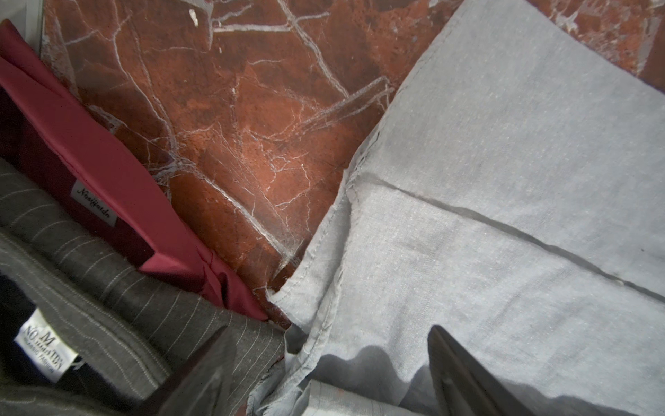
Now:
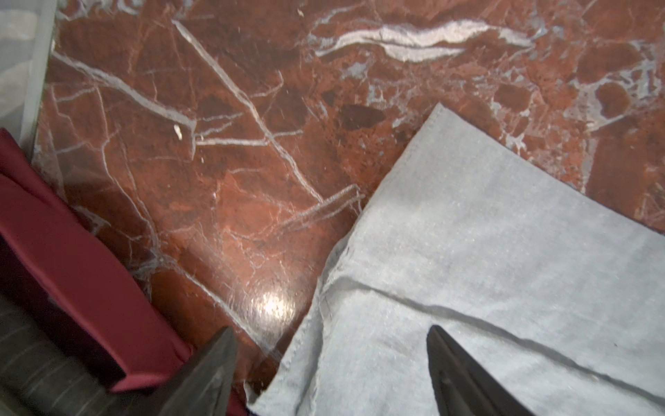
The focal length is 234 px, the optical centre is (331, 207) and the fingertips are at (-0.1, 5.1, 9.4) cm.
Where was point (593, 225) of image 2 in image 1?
[648, 120]
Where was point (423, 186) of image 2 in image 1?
[461, 71]
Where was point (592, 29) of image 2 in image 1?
out of view
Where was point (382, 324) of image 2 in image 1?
[406, 226]
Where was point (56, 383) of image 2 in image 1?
[88, 253]
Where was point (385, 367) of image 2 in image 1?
[406, 269]
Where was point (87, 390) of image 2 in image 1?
[118, 264]
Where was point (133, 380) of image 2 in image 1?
[161, 260]
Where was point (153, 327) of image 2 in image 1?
[176, 224]
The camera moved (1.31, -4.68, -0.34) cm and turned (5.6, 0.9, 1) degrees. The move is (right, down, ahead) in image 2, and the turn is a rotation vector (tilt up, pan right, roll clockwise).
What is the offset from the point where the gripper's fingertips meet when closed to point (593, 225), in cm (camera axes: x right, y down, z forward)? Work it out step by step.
Match in image 1: (648, 120)
Lens distortion: small
With the camera's turn undone = (648, 120) rotated by (-5.6, -0.9, -1) degrees = (627, 142)
Disparity in y = 142 - 225 = -83 px
Pixels from centre = 142 - 207 = -65 px
Depth = (focal length × move down - pixels from centre × move ahead) / disparity = (234 × (-4.68) - (-65) × (-0.34)) / (-83) = (-1095.12 - 22.1) / (-83) = -1117.22 / (-83) = 13.5 cm
Right of the camera = (x - centre x) × depth / focal length = (593 - 331) × 13.5 / 234 = 15.1 cm
Down from the camera = (y - centre y) × depth / focal length = (225 - 207) × 13.5 / 234 = 1.0 cm
Offset = (right, down, depth) - fingertips = (15.1, 1.0, 13.5) - (-0.1, 5.1, 9.4) = (15.2, -4.1, 4.1) cm
Would closing now pinch that exact spot? no
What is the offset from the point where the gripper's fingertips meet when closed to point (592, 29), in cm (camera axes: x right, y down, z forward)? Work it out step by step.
Match in image 1: out of view, so can't triangulate
Depth by eye ≈ 13.1 cm
Right of the camera ≈ 14.6 cm
Down from the camera ≈ -9.3 cm
Offset = (right, down, depth) - fingertips = (14.6, -9.3, 13.1) - (-0.1, 5.1, 9.4) = (14.7, -14.4, 3.7) cm
Would closing now pinch that exact spot? no
